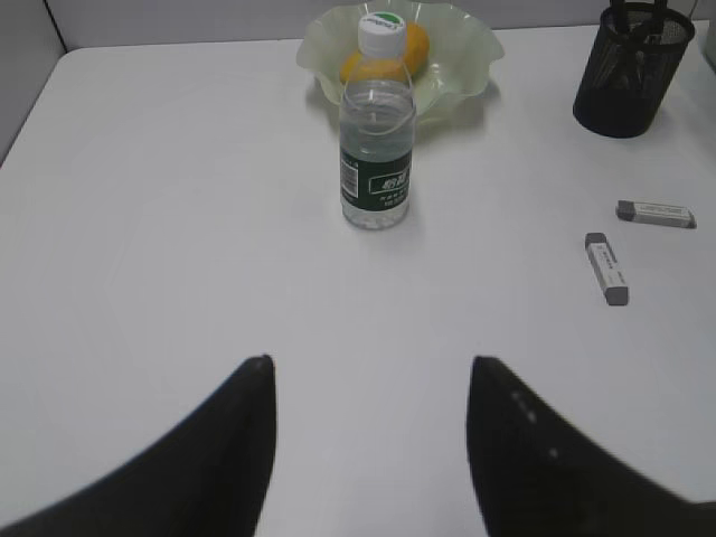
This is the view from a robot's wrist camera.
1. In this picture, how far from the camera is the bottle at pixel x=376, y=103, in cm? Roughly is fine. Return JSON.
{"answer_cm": 40}
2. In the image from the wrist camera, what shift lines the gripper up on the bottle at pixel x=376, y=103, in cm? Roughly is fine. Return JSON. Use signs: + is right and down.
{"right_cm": 1, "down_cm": -3}
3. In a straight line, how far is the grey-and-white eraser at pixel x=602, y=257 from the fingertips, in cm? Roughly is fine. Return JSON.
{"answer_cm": 38}
